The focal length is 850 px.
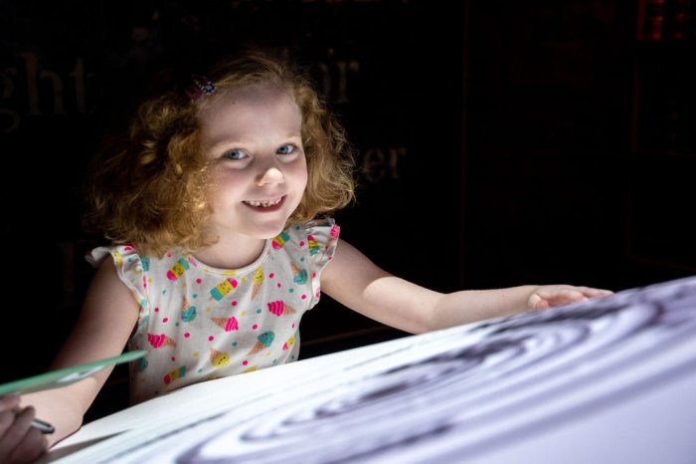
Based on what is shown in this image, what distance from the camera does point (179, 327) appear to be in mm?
1355

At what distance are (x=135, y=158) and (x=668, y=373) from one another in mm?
1003

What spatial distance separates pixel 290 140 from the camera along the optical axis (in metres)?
1.26

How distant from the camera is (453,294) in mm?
1371

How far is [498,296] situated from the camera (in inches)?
49.4

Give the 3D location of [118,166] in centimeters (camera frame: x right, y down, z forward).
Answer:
(-38, -11, 139)

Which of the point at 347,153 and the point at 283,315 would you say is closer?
the point at 283,315

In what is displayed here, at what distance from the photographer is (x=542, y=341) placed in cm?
71

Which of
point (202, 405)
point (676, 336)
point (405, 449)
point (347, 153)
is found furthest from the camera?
point (347, 153)

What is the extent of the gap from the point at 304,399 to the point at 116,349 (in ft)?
1.90

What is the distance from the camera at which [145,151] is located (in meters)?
1.35

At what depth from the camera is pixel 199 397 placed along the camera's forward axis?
2.85 ft

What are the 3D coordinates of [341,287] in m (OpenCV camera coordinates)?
(-0.01, 0.10, 1.50)

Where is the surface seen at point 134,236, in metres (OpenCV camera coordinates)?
(-0.34, 0.01, 1.34)

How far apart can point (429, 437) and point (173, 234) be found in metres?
0.86

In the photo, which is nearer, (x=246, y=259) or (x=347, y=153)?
(x=246, y=259)

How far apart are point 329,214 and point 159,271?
16.2 inches

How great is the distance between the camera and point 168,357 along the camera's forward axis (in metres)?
1.35

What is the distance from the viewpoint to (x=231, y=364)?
54.1 inches

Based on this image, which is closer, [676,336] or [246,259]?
[676,336]

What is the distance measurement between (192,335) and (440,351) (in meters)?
0.68

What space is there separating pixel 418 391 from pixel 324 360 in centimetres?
27

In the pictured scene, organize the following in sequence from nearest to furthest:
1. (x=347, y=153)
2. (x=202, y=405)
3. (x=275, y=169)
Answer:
(x=202, y=405)
(x=275, y=169)
(x=347, y=153)
